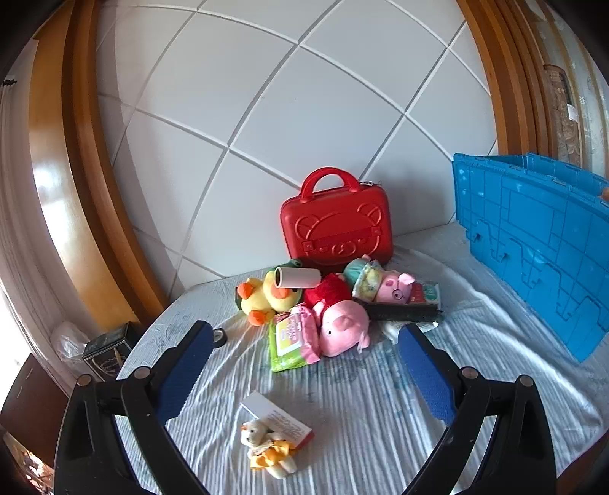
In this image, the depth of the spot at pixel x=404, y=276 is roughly 18.5 inches.
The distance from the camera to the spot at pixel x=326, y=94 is 23.6 inches.
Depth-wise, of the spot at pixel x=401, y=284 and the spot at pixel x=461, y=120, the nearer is the spot at pixel x=401, y=284.
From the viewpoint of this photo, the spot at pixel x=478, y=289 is 18.3 inches away.
